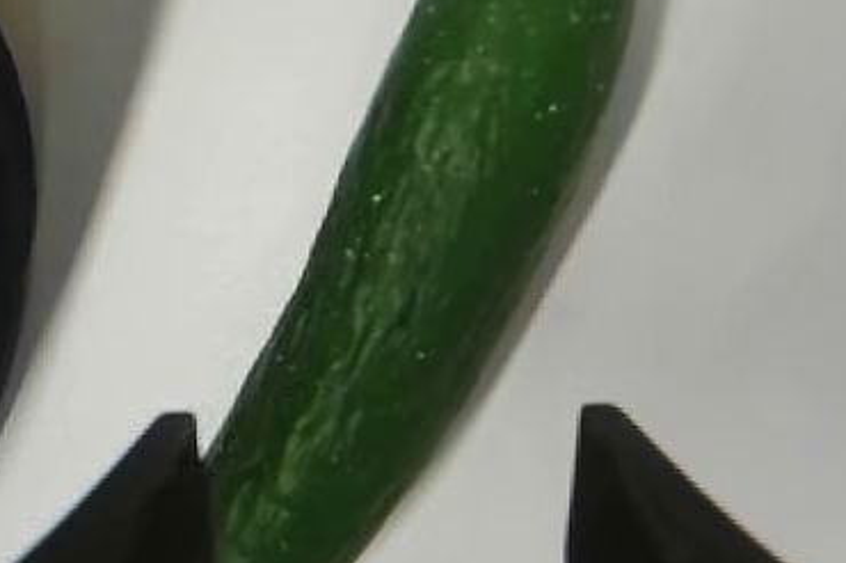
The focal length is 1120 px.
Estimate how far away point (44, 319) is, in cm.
27.1
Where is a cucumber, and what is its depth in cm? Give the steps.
Pixel: (483, 120)
Edges: (324, 225), (512, 313)
Size in pixels = √((512 - 324)² + (313 - 225)²) = 208 px
Actual size ≈ 4.1 cm
Depth = focal length × actual size / size in pixels = 1120 × 4.1 / 208 = 22.1 cm
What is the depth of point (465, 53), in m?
0.204
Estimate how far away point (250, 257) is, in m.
0.258
